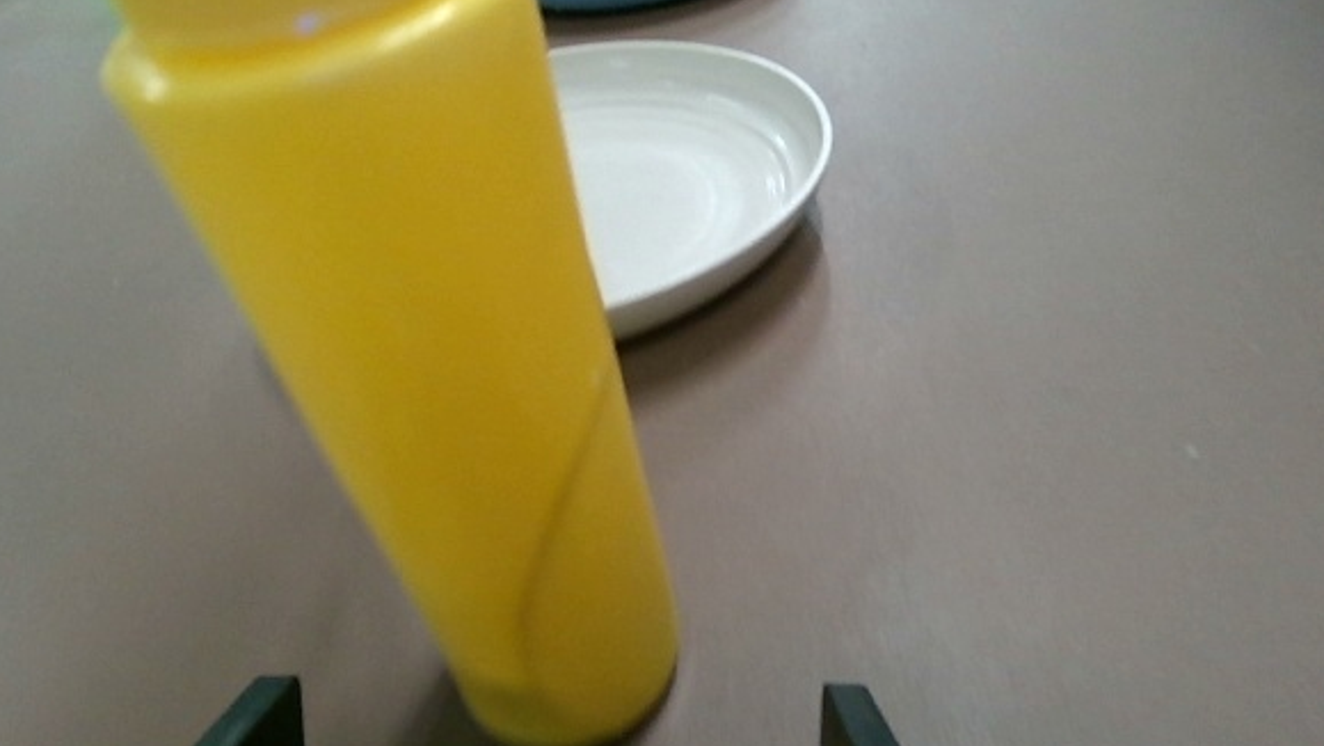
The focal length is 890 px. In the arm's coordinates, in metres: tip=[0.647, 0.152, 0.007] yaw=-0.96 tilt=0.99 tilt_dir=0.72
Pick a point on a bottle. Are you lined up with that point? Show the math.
Bottle: at (330, 72)
Where the gripper would land, going straight down: (569, 701)
Gap right in the picture: about 0.004 m
Gap up in the picture: about -0.005 m, ignoring height (the point only appears above the landing spot because of the viewpoint)
Picture right, in the arm's axes = (cos(yaw), sin(yaw)) = (cos(-0.96), sin(-0.96)) = (0.574, -0.819)
Picture up, in the arm's axes = (-sin(yaw), cos(yaw)) = (0.819, 0.574)
Move = gap right * picture right + gap up * picture up = 0.004 * (0.574, -0.819) + (-0.005) * (0.819, 0.574) = (-0.002, -0.006) m
Target = tip + move = (0.647, 0.152) + (-0.002, -0.006) = (0.645, 0.146) m
Distance to move = sqrt((-0.002)^2 + (-0.006)^2) = 0.006 m
Lined up (within 0.02 m)? 0.006 < 0.02, so yes
